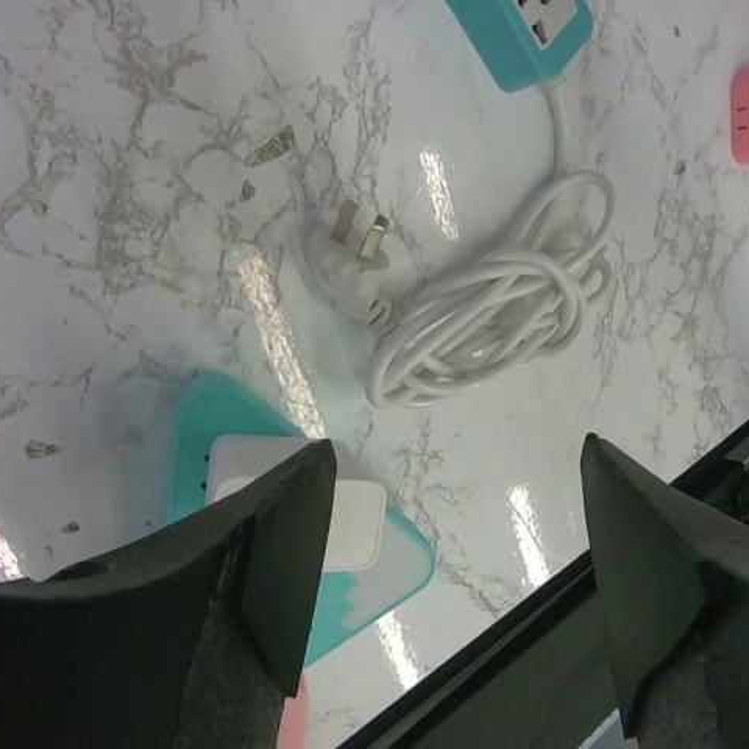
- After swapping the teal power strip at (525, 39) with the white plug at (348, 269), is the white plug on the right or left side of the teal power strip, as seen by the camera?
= right
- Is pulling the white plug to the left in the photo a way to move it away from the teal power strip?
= yes
